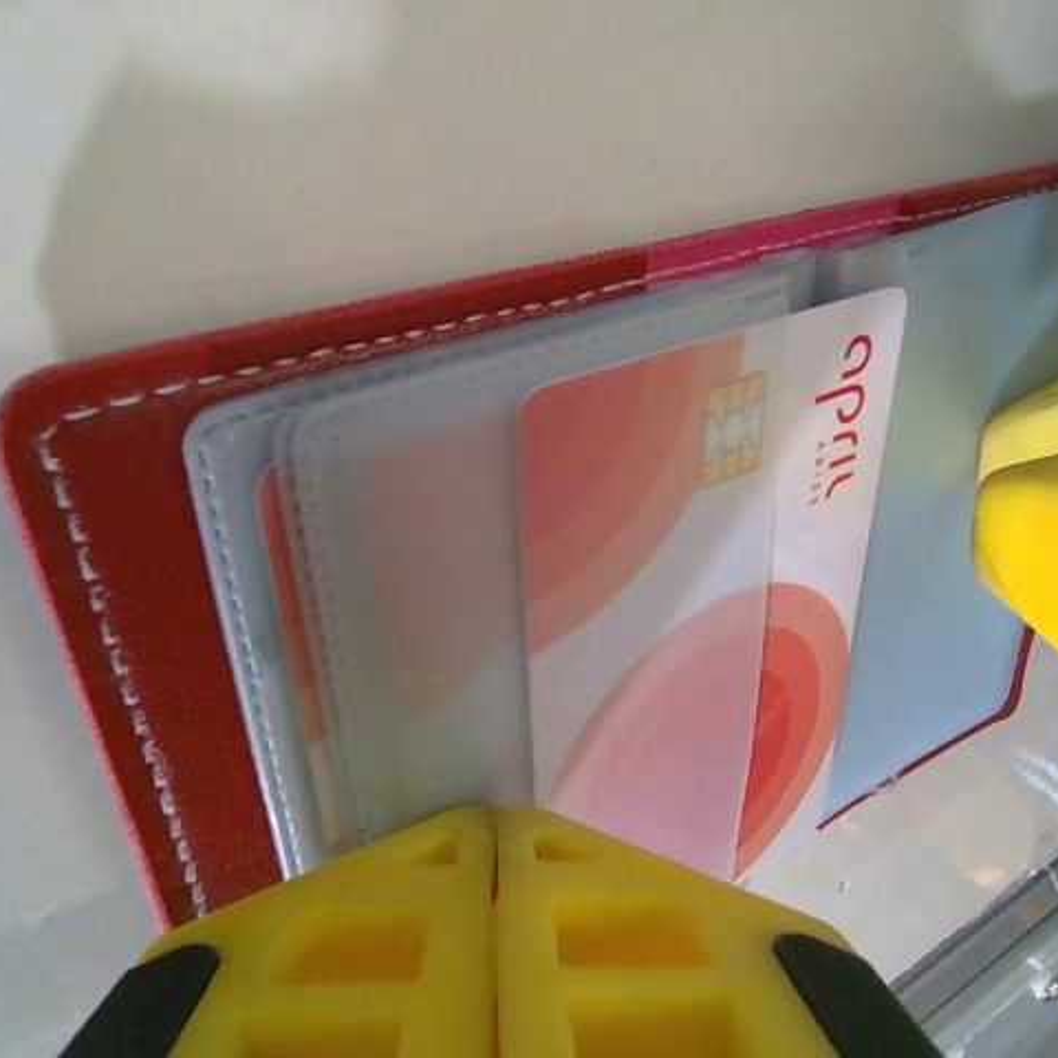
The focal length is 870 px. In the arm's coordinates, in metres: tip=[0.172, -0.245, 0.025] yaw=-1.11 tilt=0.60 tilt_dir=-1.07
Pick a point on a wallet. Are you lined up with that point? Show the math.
Wallet: at (219, 486)
Spot straight below the gripper: (447, 798)
Error right in the image ≈ -0.023 m
Error up in the image ≈ 0.046 m
Image right, in the arm's axes = (cos(yaw), sin(yaw)) = (cos(-1.11), sin(-1.11)) = (0.445, -0.896)
Image up, in the arm's axes = (-sin(yaw), cos(yaw)) = (0.896, 0.445)
Move = error right × image right + error up × image up = -0.023 × (0.445, -0.896) + 0.046 × (0.896, 0.445) = (0.031, 0.041) m
New position = tip + move = (0.172, -0.245) + (0.031, 0.041) = (0.203, -0.204) m
Distance to move = √(0.031² + 0.041²) = 0.051 m
Lined up (within 0.02 m)? 0.051 ≥ 0.02, so no
